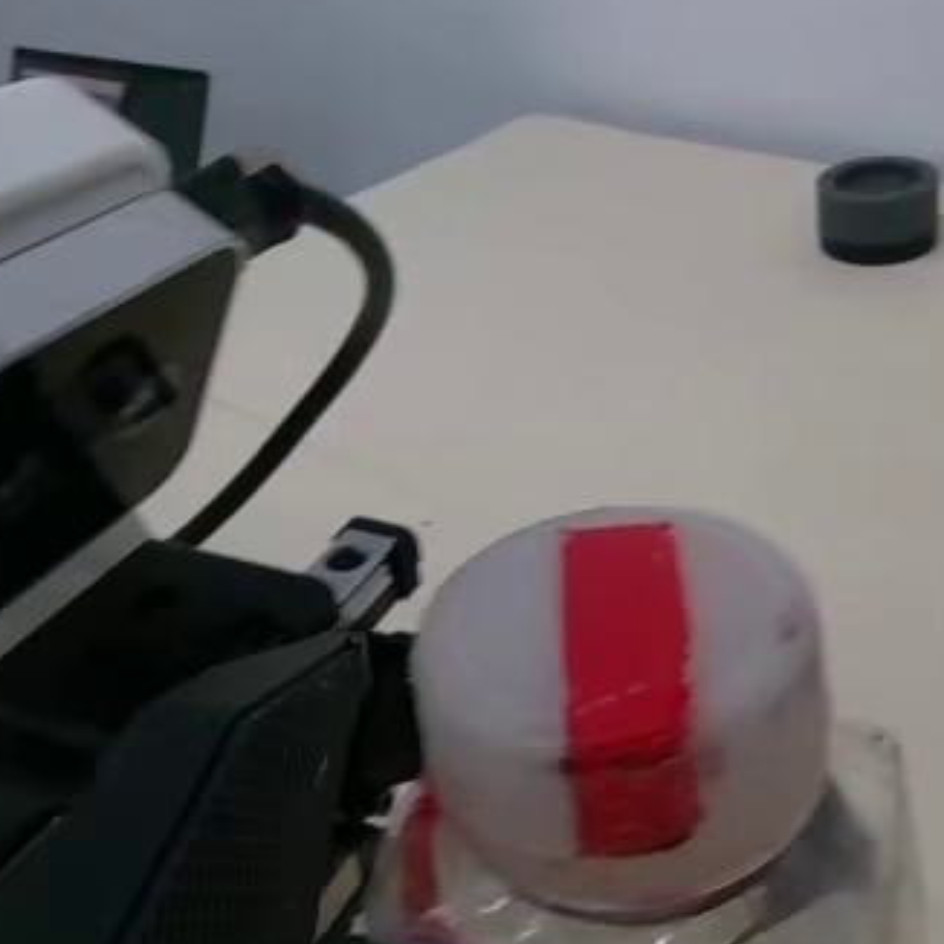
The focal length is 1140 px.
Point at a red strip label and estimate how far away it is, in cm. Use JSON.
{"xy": [629, 708], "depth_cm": 9.0}
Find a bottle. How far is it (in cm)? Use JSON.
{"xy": [647, 849], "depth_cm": 9.6}
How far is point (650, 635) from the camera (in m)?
0.096
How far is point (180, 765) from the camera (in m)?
0.072
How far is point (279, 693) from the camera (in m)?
0.084
